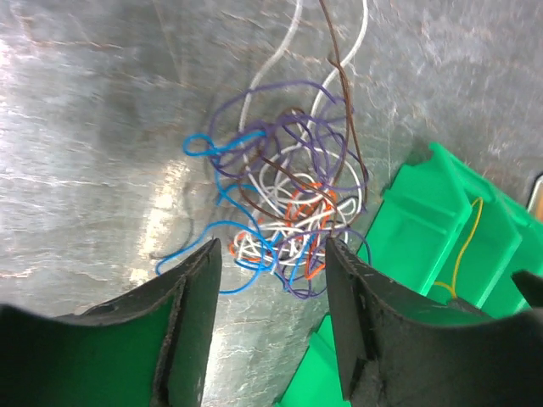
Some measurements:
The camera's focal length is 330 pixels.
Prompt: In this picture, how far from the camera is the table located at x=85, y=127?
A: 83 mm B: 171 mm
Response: B

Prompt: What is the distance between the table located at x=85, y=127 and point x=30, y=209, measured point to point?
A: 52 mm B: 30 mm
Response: A

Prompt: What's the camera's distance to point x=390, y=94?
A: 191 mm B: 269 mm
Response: B

